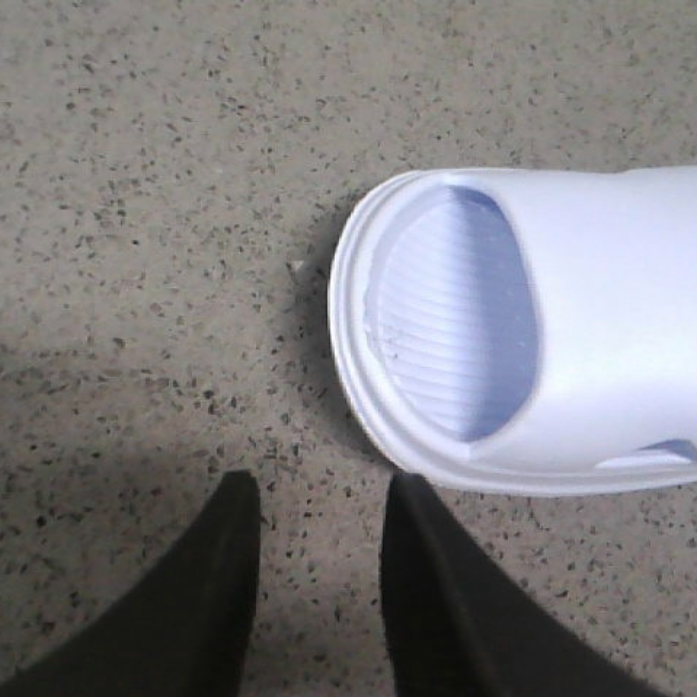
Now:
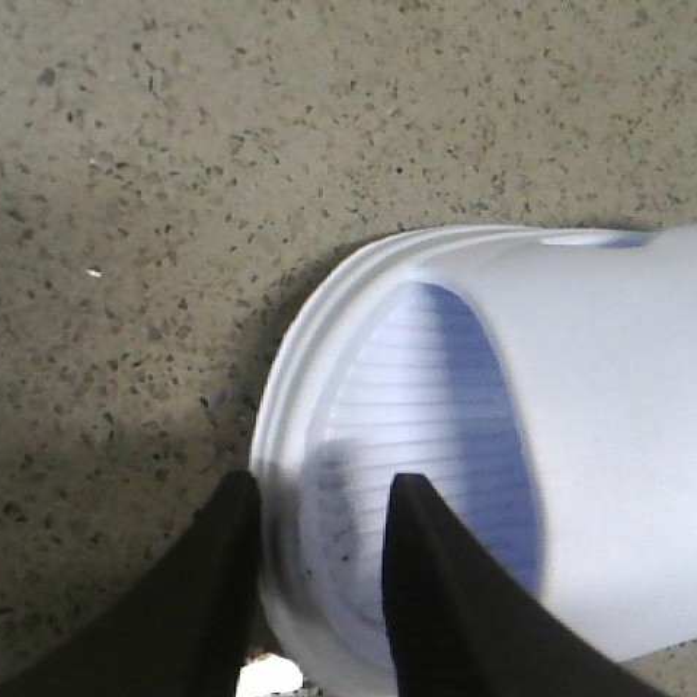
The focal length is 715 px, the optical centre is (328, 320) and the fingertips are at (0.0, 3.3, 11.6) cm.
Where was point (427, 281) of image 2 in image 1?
[458, 184]
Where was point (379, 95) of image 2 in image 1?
[425, 86]
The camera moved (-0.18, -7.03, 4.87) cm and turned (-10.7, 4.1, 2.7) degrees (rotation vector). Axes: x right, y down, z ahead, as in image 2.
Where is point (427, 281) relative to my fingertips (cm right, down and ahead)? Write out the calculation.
Same point in image 1: (458, 184)
Lens distortion: small
Without the rotation = (458, 184) rotated by (10.7, -4.1, -2.7) degrees = (401, 36)
Shift in y = 36 - 281 = -245 px
Pixels from centre = 36 - 320 = -284 px
Depth = (focal length · move down - pixels from centre · move ahead) / shift = (715 · (-7.03) - (-284) · 4.87) / (-245) = (-5026.45 - (-1383.08)) / (-245) = -3643.37 / (-245) = 14.9 cm
Right of the camera = (x - centre x) · depth / focal length = (427 - 328) · 14.9 / 715 = 2.1 cm
Down from the camera = (y - centre y) · depth / focal length = (281 - 320) · 14.9 / 715 = -0.8 cm
Offset = (right, down, depth) - fingertips = (2.1, -0.8, 14.9) - (0.0, 3.3, 11.6) = (2.1, -4.1, 3.3) cm
Between the fingers? no
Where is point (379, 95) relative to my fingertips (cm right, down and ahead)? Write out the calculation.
Same point in image 1: (425, 86)
Lens distortion: small
Without the rotation = (425, 86) rotated by (10.7, -4.1, -2.7) degrees = (364, -75)
Shift in y = -75 - 95 = -170 px
Pixels from centre = -75 - 320 = -395 px
Depth = (focal length · move down - pixels from centre · move ahead) / shift = (715 · (-7.03) - (-395) · 4.87) / (-170) = (-5026.45 - (-1923.65)) / (-170) = -3102.8 / (-170) = 18.3 cm
Right of the camera = (x - centre x) · depth / focal length = (379 - 328) · 18.3 / 715 = 1.3 cm
Down from the camera = (y - centre y) · depth / focal length = (95 - 320) · 18.3 / 715 = -5.8 cm
Offset = (right, down, depth) - fingertips = (1.3, -5.8, 18.3) - (0.0, 3.3, 11.6) = (1.3, -9.1, 6.7) cm
Between the fingers? no
